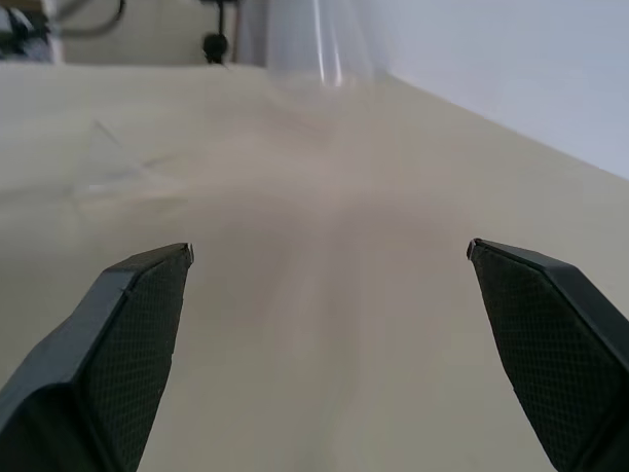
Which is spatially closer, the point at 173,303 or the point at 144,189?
the point at 173,303

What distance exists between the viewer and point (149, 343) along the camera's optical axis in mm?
76

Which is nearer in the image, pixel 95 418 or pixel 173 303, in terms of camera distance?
pixel 95 418

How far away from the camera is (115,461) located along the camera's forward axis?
2.50 inches

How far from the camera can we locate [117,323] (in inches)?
2.51

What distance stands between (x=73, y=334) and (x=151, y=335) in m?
0.018

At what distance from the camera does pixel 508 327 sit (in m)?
0.084

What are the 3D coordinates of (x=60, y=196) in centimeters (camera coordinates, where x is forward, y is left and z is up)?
(29.4, 18.6, 2.9)

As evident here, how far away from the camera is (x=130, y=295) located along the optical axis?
68mm

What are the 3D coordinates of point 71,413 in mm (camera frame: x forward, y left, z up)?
(56, 34, -25)

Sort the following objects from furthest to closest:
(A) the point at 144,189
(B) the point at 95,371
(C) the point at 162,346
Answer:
(A) the point at 144,189
(C) the point at 162,346
(B) the point at 95,371

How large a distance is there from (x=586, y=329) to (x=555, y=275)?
1.2cm

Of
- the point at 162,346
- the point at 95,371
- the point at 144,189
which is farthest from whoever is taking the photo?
the point at 144,189

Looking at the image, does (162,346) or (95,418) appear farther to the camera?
(162,346)

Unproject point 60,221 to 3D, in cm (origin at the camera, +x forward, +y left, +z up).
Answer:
(27.1, 17.1, 1.0)

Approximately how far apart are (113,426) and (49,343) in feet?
0.053

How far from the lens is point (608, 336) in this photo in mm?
60

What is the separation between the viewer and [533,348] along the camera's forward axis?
0.075 m

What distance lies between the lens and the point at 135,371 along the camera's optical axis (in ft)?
0.229

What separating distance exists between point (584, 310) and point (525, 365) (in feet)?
0.061

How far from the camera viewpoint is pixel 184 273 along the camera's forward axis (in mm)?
99
